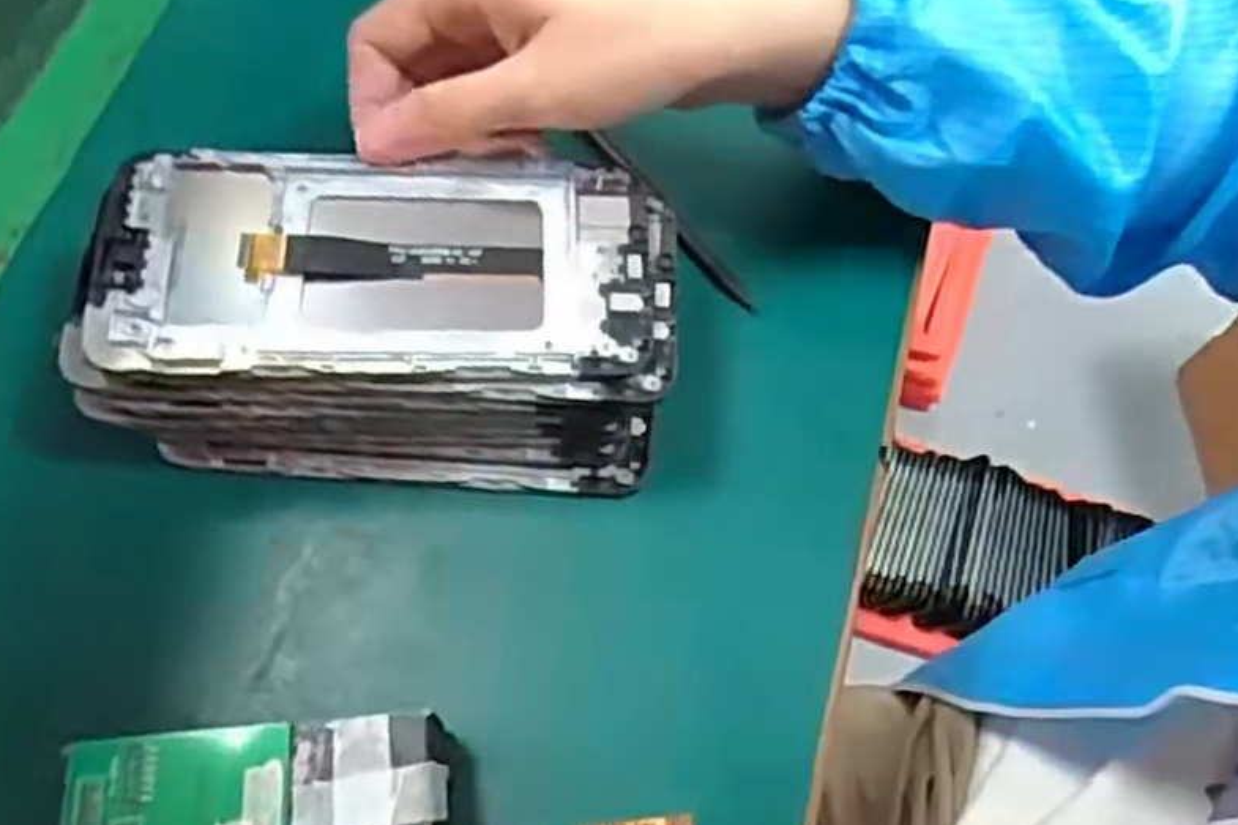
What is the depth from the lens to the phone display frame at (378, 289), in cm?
33.6
